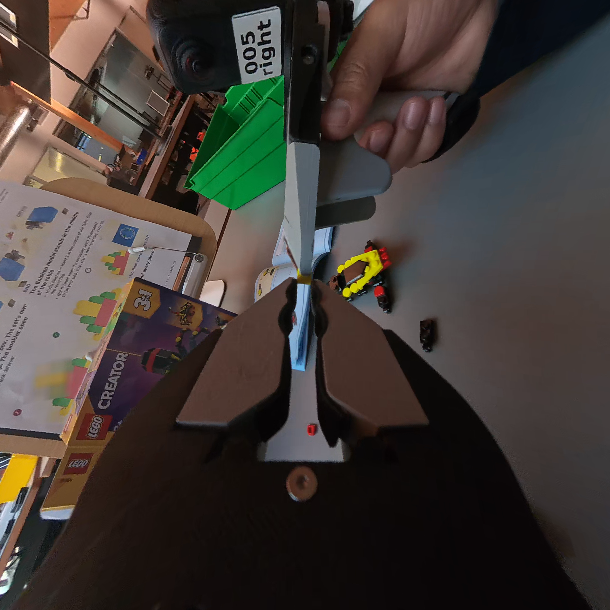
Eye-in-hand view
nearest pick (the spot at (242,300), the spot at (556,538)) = The spot at (556,538)
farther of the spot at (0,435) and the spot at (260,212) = The spot at (260,212)
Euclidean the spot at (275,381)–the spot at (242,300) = 321mm
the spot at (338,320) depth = 100mm
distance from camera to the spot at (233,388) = 73mm
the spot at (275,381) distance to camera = 75mm
